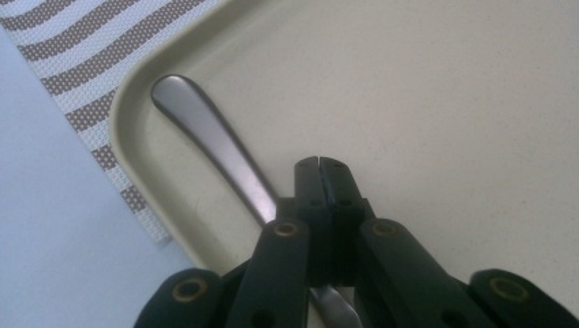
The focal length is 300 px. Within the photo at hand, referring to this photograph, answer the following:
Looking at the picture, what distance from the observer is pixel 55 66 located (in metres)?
0.134

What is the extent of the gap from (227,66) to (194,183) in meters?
0.053

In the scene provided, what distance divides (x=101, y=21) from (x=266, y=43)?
3.26 inches

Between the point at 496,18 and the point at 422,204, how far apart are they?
0.093 metres

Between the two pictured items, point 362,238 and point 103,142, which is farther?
point 103,142

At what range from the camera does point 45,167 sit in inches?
4.77

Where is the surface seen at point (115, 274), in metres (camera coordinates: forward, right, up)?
(0.109, -0.064, -0.041)

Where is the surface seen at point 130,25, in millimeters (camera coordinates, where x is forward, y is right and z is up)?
(140, -75, 66)

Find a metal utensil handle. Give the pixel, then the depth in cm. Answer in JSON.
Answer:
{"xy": [205, 129], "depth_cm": 11.7}

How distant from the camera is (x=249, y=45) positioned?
130 mm

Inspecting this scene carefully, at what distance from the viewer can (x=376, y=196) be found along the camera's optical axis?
0.112 metres

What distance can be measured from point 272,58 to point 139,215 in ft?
0.277

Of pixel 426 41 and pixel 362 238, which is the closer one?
pixel 362 238

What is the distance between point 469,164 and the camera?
0.114 metres

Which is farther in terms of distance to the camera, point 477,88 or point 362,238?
point 477,88

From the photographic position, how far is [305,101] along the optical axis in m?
0.123

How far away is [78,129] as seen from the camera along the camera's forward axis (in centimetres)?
12.5

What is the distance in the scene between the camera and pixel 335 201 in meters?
0.077

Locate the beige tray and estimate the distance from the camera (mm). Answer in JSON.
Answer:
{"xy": [443, 103], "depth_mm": 121}
